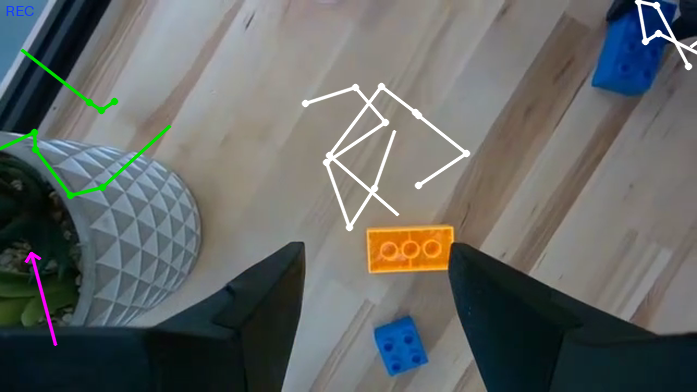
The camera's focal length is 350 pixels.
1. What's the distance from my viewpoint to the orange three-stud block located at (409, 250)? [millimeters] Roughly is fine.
259 millimetres
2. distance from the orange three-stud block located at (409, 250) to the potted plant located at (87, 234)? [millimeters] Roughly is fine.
193 millimetres
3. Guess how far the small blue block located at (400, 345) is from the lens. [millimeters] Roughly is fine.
263 millimetres
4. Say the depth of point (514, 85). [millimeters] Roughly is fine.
273 millimetres
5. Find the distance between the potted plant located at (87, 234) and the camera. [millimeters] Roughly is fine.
162 millimetres
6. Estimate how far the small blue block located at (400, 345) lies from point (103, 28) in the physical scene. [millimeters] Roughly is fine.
342 millimetres
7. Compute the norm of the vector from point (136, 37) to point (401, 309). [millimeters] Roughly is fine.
303 millimetres
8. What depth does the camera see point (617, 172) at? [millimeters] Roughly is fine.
272 millimetres
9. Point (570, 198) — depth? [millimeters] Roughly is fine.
274 millimetres
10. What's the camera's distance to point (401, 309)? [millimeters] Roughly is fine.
278 millimetres
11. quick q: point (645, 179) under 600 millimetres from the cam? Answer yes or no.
yes
